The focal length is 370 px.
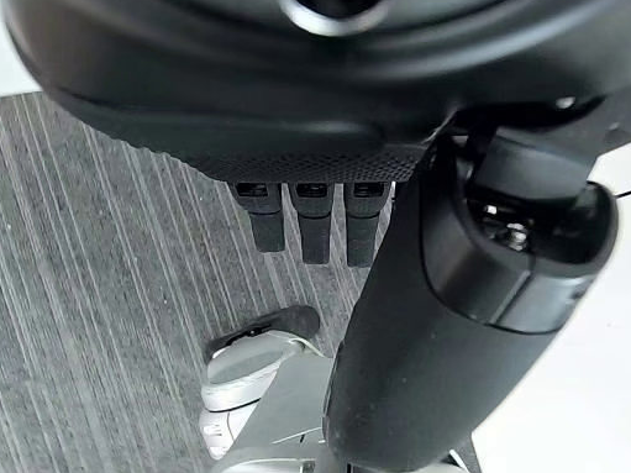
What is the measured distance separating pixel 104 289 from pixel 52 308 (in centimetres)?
6.8

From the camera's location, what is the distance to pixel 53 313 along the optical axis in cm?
53.6

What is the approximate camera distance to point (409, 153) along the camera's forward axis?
0.278ft

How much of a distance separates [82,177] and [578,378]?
2.249ft

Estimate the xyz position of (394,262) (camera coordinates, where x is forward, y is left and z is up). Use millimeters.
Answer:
(71, -15, -5)

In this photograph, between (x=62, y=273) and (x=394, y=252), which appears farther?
(x=62, y=273)

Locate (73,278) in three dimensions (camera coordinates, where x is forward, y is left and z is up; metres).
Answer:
(0.540, 0.329, -0.058)

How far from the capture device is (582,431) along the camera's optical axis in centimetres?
41.2

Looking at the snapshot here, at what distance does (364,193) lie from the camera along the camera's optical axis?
0.139m

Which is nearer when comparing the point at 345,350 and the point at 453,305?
the point at 453,305

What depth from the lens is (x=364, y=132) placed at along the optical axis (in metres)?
0.061

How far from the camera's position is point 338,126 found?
0.059 metres

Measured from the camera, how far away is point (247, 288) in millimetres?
587

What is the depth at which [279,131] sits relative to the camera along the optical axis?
6.2cm

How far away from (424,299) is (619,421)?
46.4 cm

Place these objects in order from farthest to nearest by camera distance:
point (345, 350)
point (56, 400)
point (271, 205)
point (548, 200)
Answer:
1. point (56, 400)
2. point (271, 205)
3. point (345, 350)
4. point (548, 200)

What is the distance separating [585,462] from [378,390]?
519 millimetres

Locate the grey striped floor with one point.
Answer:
(71,315)
